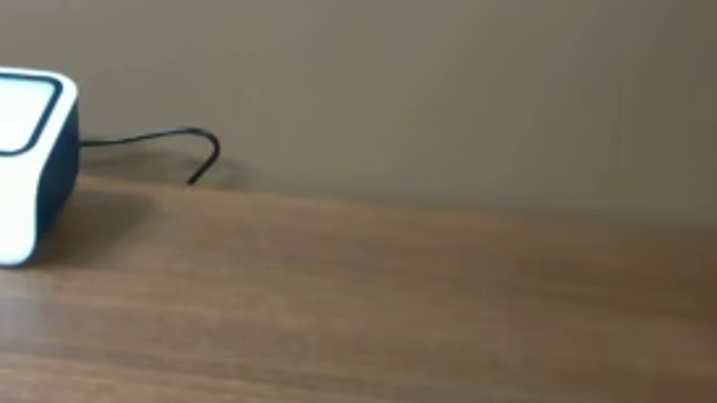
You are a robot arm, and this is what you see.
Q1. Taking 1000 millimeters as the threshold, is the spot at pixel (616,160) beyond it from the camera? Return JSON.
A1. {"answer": false}

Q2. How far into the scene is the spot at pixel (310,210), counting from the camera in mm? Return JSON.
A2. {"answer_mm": 603}

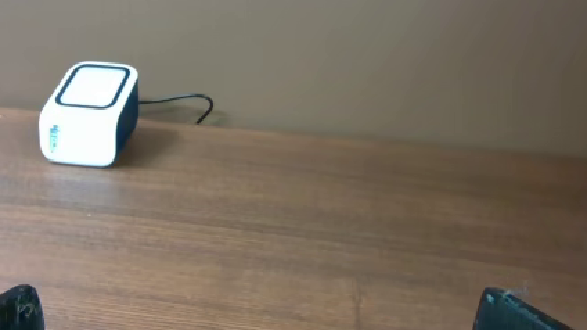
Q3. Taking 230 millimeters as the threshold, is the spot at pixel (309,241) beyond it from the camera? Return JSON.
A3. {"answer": true}

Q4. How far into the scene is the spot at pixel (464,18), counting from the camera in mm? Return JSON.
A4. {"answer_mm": 564}

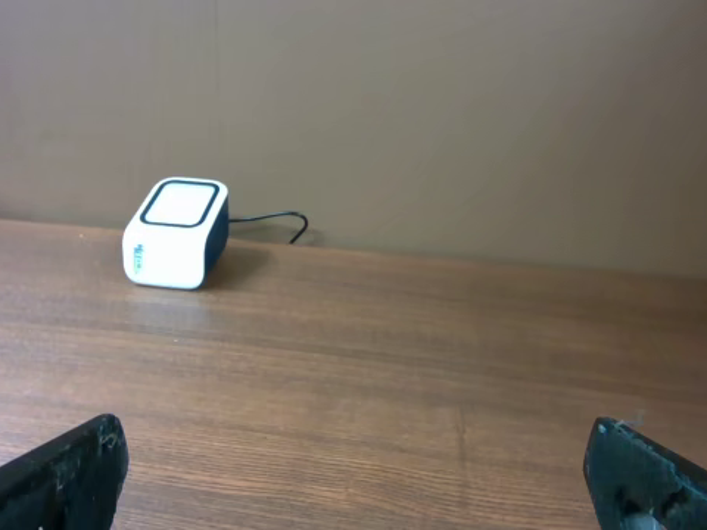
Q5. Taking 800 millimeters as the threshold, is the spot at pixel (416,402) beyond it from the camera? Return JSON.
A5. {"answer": false}

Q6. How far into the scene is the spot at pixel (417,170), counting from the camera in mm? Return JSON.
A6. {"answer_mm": 590}

